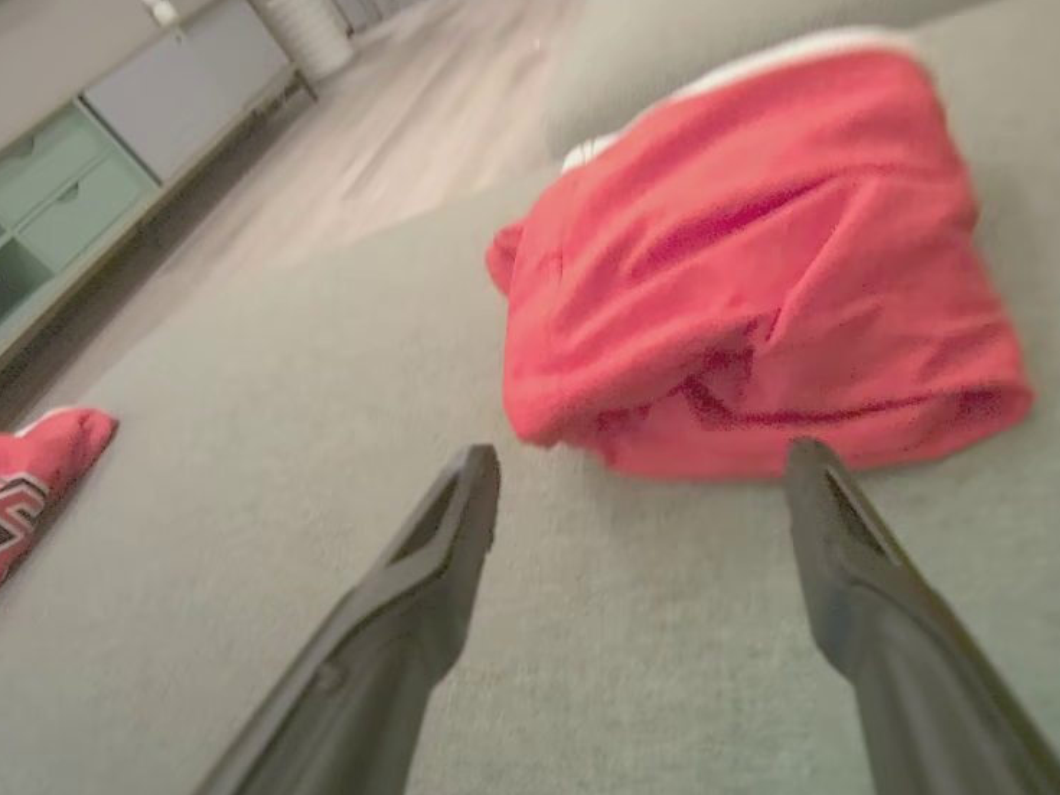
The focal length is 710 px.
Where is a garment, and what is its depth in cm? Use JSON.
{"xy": [737, 269], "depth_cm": 19.9}
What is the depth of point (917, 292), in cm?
19.0
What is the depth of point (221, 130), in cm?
246.9
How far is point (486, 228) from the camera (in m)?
0.417
